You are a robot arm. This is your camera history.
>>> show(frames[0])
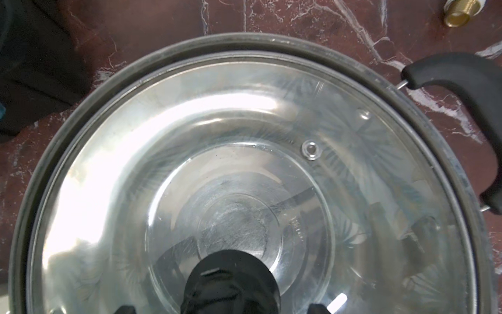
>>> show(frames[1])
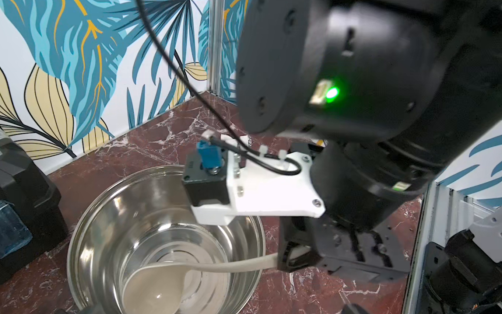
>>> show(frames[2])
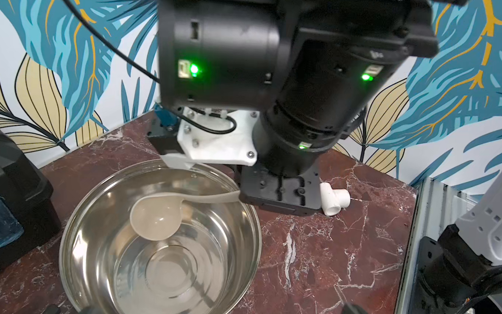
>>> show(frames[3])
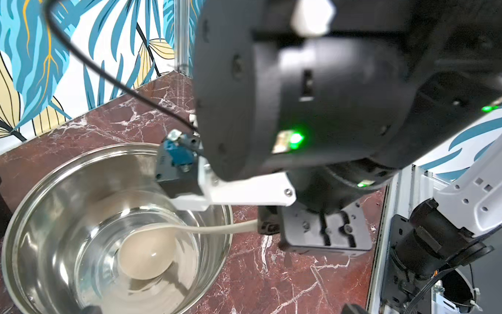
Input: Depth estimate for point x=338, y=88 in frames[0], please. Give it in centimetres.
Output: Roughly 15.2 cm from the viewpoint.
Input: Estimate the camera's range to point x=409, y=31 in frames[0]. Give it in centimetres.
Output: Maybe 27.6 cm.
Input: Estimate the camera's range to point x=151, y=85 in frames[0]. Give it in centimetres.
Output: Approximately 14.3 cm.
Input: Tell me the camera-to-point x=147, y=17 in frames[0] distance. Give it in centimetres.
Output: Its depth is about 26.4 cm.
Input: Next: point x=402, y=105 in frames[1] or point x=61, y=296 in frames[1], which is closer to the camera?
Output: The closer one is point x=402, y=105 in frames[1].
